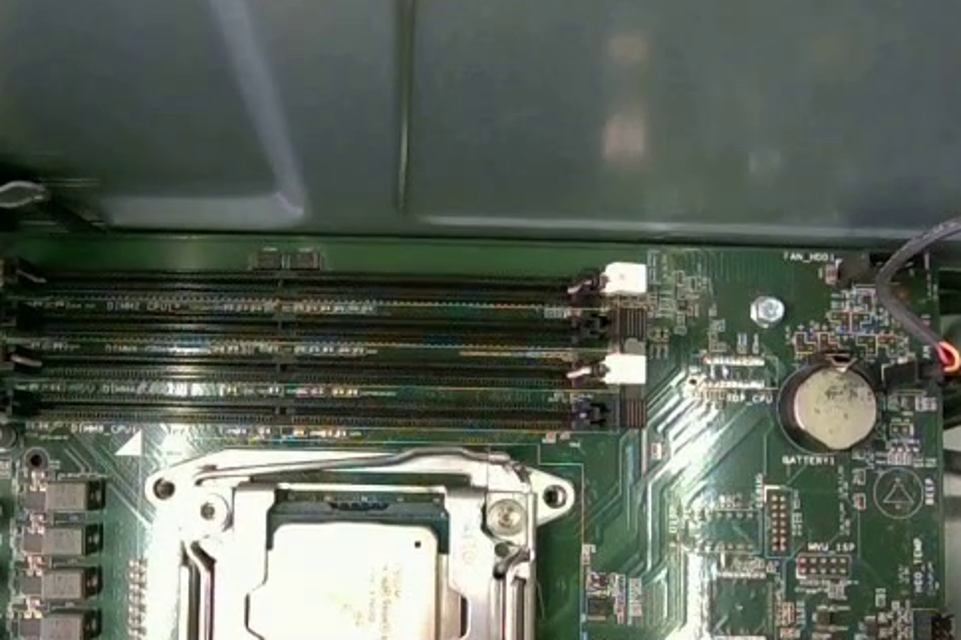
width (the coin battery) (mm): 23
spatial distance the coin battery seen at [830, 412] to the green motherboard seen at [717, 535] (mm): 39
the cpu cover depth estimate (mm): 183
